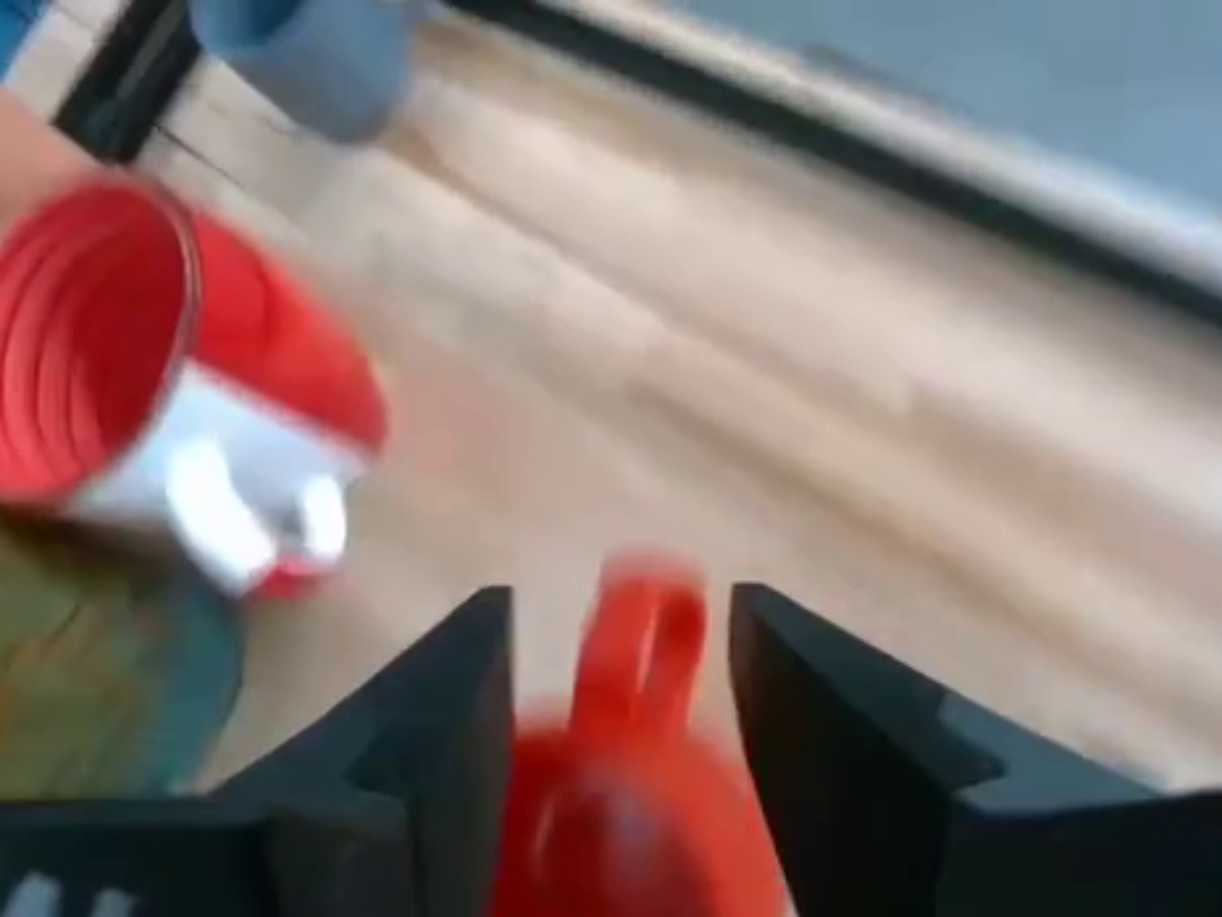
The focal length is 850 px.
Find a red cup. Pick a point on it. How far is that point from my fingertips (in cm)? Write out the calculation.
Where the fingertips would meet: at (634, 618), depth ≈ 10.9 cm
Red cup: at (164, 405), depth ≈ 19.0 cm
Ahead = object depth - fingertip depth = 19.0 - 10.9 = 8.1 cm
Right of the fingertips ≈ -9.7 cm
Down from the fingertips ≈ -3.4 cm
Total distance = sqrt(ahead^2 + right^2 + down^2) = sqrt(8.1^2 + (-9.7)^2 + (-3.4)^2) = 13.1 cm
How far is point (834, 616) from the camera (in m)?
0.363
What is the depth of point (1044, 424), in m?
0.348
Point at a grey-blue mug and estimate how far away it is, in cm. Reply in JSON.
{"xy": [321, 51], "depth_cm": 44.4}
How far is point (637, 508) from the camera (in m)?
0.402
